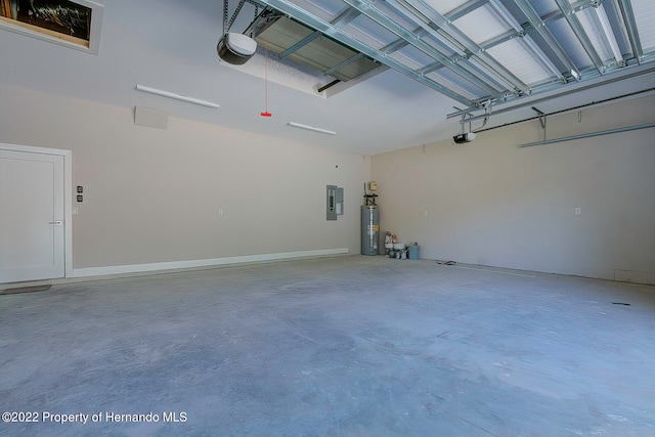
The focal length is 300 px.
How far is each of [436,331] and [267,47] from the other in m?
3.98

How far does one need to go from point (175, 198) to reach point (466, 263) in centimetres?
701

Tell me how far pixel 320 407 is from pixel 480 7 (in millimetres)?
3519

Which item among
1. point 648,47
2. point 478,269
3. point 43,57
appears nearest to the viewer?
point 648,47

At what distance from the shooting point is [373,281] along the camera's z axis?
5.34 metres

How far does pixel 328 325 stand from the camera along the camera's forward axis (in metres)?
3.11

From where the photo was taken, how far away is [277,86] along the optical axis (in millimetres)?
4762

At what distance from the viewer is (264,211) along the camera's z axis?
7.70m

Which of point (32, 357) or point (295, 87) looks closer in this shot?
point (32, 357)

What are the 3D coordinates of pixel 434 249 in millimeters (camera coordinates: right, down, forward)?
(2939, 844, 8250)

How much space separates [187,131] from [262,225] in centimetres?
274

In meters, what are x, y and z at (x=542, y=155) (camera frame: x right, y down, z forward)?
(4.54, -1.34, 6.33)

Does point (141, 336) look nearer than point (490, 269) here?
Yes

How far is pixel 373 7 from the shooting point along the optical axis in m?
2.64

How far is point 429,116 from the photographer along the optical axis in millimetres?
6016

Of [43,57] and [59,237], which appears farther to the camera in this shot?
[59,237]

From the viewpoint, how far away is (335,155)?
915cm

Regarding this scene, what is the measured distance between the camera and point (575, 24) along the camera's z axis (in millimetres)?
2807

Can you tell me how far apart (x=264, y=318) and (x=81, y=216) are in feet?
14.9

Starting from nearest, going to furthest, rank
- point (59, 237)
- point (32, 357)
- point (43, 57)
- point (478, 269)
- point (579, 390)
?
point (579, 390) → point (32, 357) → point (43, 57) → point (59, 237) → point (478, 269)

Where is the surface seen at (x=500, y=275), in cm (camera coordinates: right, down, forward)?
(342, 113, 591)

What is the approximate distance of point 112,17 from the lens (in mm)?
3139

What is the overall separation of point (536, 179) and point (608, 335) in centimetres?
439
